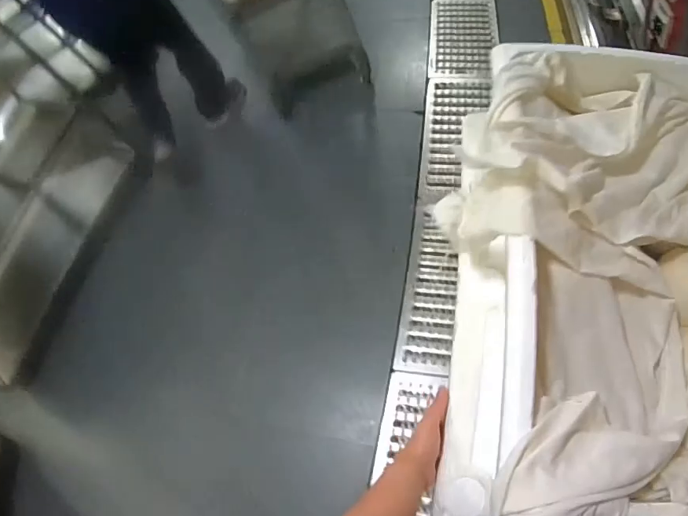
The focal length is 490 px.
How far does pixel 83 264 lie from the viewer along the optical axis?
1649 mm

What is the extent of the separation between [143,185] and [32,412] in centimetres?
97.9

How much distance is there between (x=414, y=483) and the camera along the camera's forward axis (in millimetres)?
489

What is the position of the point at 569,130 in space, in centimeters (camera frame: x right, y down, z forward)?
(23.5, -14.0, 45.4)

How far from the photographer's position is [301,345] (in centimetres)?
141.7

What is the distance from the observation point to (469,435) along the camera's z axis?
0.525 m

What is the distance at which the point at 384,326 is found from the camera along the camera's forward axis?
142.7cm

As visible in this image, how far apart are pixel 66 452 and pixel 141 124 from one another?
4.314 ft

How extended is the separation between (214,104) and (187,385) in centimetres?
108.5

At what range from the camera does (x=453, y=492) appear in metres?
0.503

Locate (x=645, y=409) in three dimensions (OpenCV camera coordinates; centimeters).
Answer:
(28.8, 12.5, 37.3)

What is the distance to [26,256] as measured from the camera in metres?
1.680

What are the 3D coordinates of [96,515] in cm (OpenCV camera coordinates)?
(-90.4, 92.6, 142.0)

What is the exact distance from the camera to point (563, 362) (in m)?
0.397

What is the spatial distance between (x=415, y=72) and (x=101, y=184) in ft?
4.335

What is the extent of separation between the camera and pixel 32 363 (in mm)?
1515
